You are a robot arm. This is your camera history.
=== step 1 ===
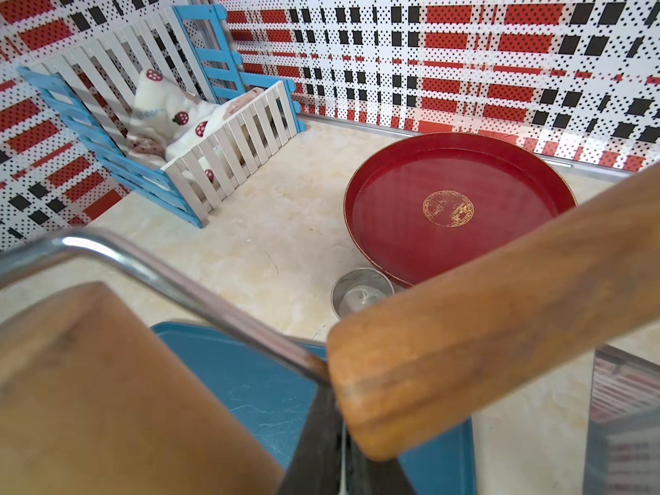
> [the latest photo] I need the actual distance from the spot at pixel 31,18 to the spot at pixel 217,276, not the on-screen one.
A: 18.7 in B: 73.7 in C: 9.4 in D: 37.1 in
A: 18.7 in
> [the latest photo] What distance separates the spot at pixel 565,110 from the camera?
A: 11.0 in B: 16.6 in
B: 16.6 in
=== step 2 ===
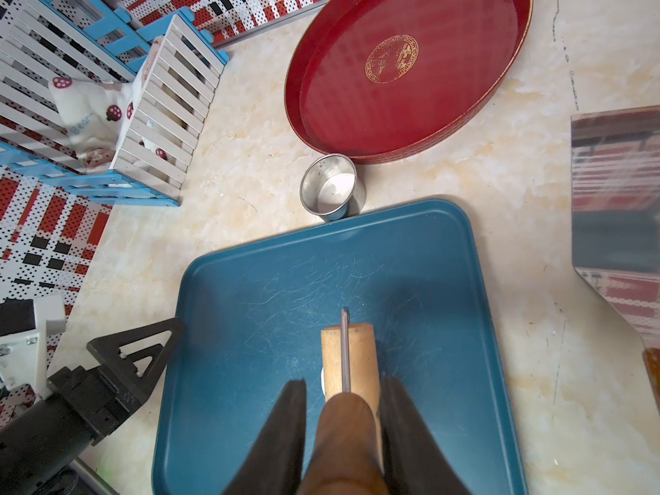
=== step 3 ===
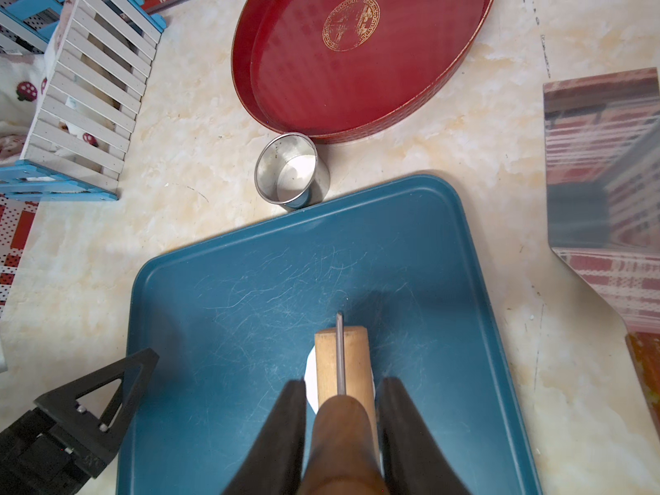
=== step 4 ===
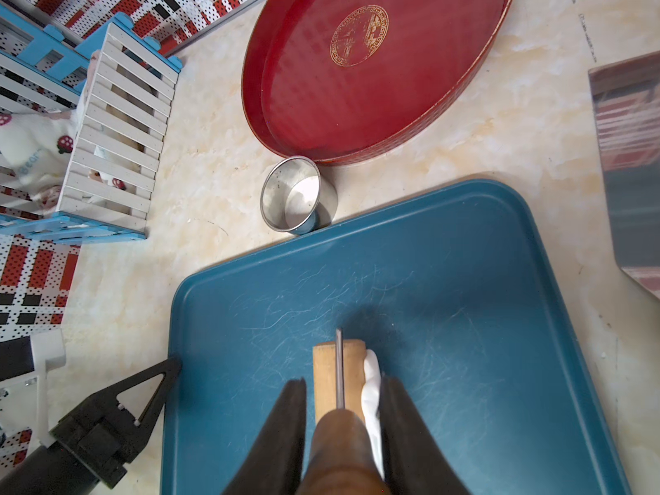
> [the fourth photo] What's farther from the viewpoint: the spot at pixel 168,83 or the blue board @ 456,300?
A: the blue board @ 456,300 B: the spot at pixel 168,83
B: the spot at pixel 168,83
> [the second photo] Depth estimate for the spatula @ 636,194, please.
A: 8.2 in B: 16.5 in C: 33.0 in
A: 8.2 in
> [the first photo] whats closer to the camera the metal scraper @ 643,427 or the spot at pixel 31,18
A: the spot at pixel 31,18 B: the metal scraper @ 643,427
B: the metal scraper @ 643,427
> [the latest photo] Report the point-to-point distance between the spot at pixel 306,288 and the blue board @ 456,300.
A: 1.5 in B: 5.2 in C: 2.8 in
B: 5.2 in
